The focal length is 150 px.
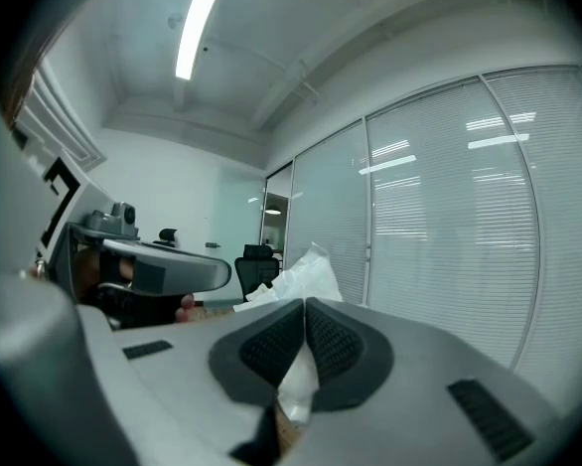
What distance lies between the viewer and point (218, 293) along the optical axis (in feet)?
7.209

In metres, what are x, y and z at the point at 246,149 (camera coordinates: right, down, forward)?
(-0.856, -1.563, 2.542)

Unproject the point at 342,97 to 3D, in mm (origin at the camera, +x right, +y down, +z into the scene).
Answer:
(578, -1586, 1303)

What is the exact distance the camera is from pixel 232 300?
7.526ft

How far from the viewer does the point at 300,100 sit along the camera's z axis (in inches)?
79.42

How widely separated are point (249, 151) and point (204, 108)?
126.2 centimetres

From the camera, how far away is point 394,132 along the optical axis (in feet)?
2.814

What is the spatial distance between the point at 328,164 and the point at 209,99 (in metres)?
2.611

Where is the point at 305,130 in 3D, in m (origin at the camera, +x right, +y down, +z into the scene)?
(0.184, -1.429, 1.814)

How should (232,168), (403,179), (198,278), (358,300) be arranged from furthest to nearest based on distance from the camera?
(232,168)
(358,300)
(403,179)
(198,278)

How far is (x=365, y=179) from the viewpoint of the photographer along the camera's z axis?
42.32 inches

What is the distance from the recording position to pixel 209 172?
220.9cm

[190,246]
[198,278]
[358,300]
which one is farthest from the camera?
[190,246]

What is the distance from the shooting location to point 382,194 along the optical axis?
37.40 inches

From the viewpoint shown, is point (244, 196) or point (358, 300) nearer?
point (358, 300)

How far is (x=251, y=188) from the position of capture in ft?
8.522

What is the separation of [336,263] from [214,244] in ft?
6.036

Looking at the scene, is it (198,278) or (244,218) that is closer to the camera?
(198,278)

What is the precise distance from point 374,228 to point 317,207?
66.9 cm

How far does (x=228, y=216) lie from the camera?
7.832 feet

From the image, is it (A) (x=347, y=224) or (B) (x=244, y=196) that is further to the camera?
(B) (x=244, y=196)

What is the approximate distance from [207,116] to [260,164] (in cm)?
139.3

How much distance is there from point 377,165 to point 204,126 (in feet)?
9.401
